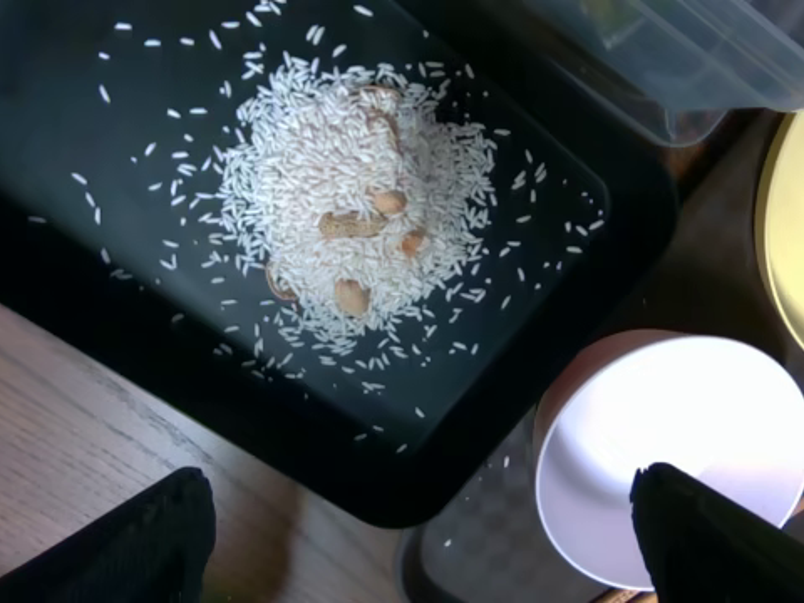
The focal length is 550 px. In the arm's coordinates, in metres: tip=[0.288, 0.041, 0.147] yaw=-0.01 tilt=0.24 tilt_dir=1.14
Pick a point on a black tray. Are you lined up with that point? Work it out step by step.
Black tray: pixel (25, 128)
Spot straight below the gripper: (384, 297)
Gap right in the image ≈ -0.144 m
Gap up in the image ≈ 0.070 m
Image right, in the arm's axes = (cos(yaw), sin(yaw)) = (cos(-0.01), sin(-0.01)) = (1.000, -0.010)
Image up, in the arm's axes = (-sin(yaw), cos(yaw)) = (0.010, 1.000)
Move = gap right * image right + gap up * image up = -0.144 * (1.000, -0.010) + 0.070 * (0.010, 1.000) = (-0.143, 0.071) m
New position = tip + move = (0.288, 0.041) + (-0.143, 0.071) = (0.145, 0.112) m
Distance to move = sqrt((-0.143)^2 + 0.071^2) = 0.160 m
Lined up (within 0.02 m)? 0.160 >= 0.02, so no
